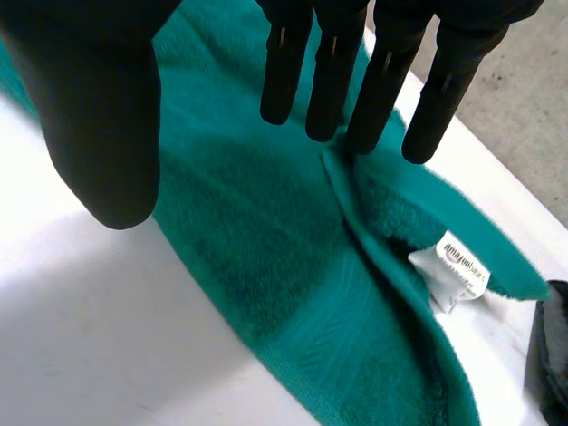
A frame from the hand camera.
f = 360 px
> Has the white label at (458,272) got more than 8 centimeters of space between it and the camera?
yep
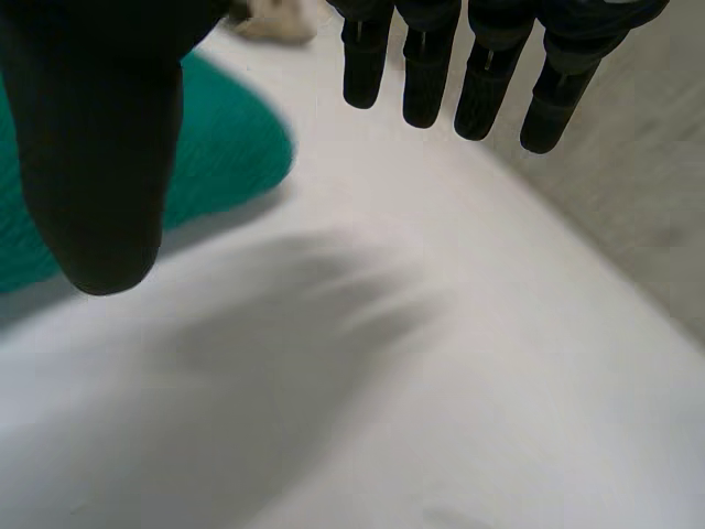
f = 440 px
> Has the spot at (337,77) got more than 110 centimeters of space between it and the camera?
nope
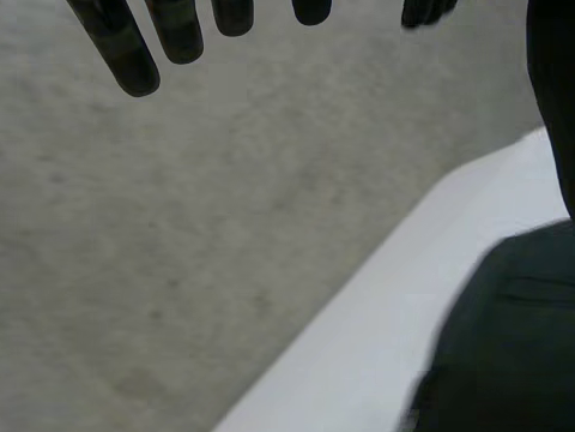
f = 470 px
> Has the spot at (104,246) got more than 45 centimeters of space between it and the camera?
yep
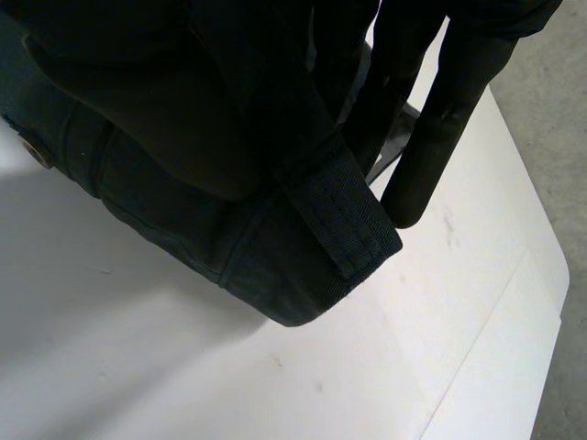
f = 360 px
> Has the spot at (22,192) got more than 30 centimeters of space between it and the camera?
nope
